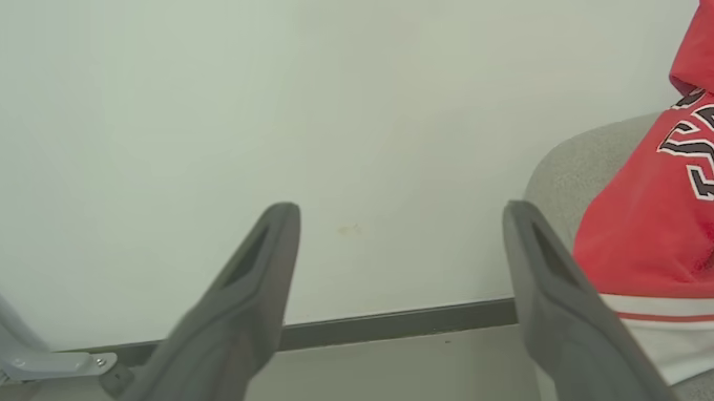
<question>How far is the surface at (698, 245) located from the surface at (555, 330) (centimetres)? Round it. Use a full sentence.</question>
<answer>distance from the surface at (698, 245) to the surface at (555, 330) is roughly 21 cm</answer>
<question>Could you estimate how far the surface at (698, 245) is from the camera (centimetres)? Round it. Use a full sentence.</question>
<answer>Along the camera's viewing axis, the surface at (698, 245) is 24 cm out.</answer>
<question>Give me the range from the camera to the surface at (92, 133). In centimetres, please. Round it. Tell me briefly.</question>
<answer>The depth at the surface at (92, 133) is 72 cm.</answer>
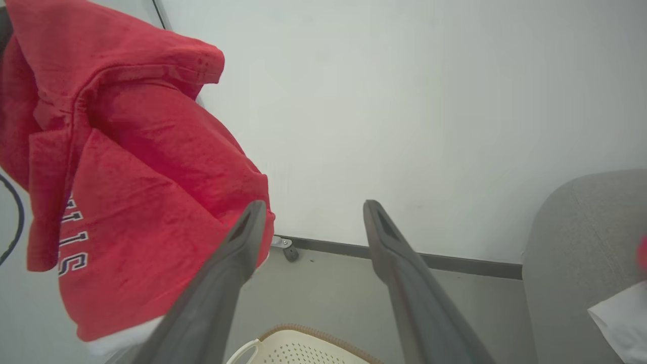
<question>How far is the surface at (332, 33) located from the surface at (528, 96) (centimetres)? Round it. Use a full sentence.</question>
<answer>distance from the surface at (332, 33) to the surface at (528, 96) is roughly 40 cm</answer>
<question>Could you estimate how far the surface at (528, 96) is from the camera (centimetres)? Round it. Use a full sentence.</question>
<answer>Along the camera's viewing axis, the surface at (528, 96) is 44 cm out.</answer>
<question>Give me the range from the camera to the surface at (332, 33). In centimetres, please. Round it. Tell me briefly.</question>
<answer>The depth at the surface at (332, 33) is 53 cm.</answer>
